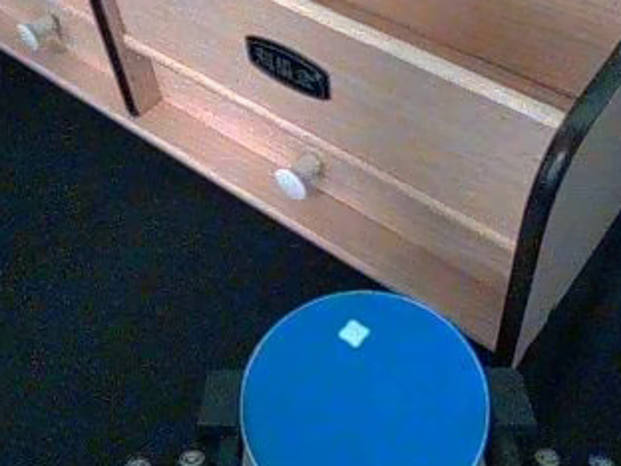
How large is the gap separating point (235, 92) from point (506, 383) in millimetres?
133

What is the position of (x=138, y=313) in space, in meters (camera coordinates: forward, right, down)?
(0.254, -0.055, 0.025)

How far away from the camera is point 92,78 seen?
0.311m

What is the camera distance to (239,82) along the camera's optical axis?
242 mm

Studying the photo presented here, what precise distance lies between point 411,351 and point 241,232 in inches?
5.07

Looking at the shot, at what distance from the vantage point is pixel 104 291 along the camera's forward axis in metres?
0.260

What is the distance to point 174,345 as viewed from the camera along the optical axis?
0.247 meters

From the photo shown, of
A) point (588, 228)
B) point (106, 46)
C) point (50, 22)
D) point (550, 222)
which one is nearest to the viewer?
point (550, 222)

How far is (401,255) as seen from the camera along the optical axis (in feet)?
0.822

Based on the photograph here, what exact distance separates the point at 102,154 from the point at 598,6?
0.184m

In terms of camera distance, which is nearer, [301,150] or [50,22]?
[301,150]

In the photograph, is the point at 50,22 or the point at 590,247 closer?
the point at 590,247

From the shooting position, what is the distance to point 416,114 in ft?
0.640

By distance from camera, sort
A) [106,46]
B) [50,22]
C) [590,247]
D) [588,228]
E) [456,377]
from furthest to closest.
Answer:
1. [50,22]
2. [106,46]
3. [590,247]
4. [588,228]
5. [456,377]

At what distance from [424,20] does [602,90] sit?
0.329 ft

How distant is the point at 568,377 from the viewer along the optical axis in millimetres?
229

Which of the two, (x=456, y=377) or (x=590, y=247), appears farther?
(x=590, y=247)

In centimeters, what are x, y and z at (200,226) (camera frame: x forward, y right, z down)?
(27.3, -3.8, -0.3)

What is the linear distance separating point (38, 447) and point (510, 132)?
0.520ft

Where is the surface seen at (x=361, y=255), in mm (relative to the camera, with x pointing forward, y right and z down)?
(253, 16, 7)

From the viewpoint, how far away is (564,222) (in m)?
0.186

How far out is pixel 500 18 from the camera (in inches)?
9.06
